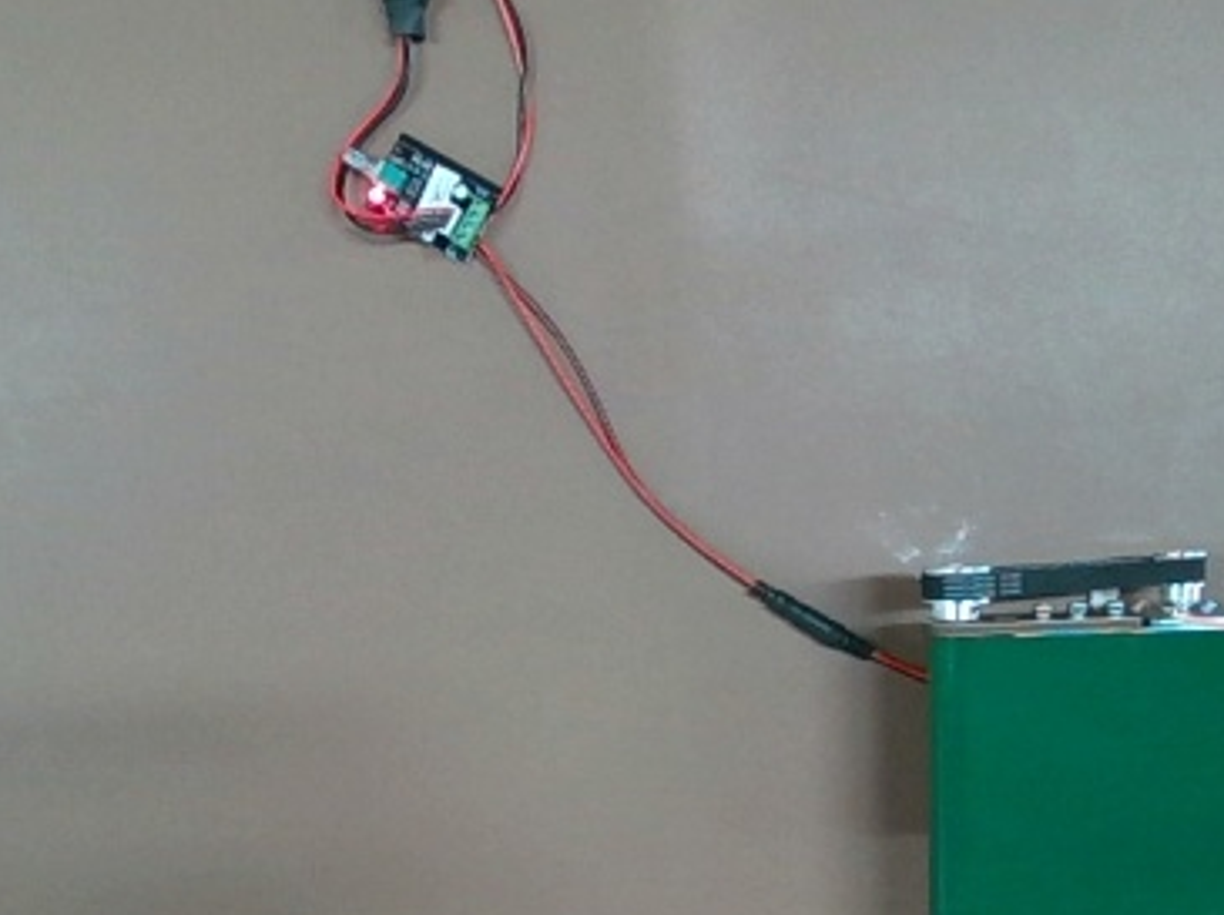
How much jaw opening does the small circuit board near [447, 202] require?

Something like 3.4 cm.

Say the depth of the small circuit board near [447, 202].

54.4 cm, roughly.

